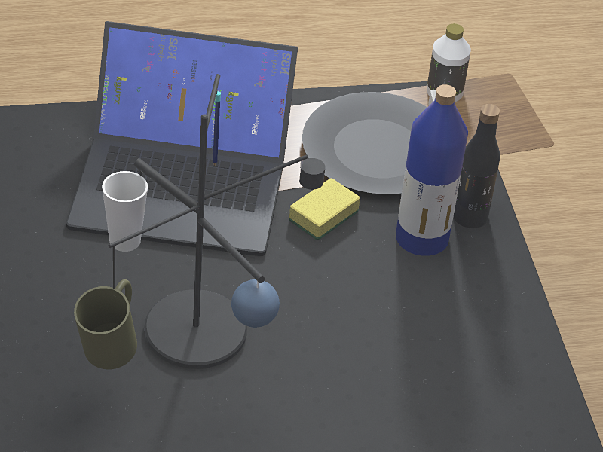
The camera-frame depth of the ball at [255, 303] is 2.40 m.
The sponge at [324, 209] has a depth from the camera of 2.86 m.
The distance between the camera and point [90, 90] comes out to 4.07 m.
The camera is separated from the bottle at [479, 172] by 2.82 m.
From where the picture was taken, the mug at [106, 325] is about 2.53 m away.
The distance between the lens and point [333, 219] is 2.86 m.
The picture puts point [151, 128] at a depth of 2.97 m.
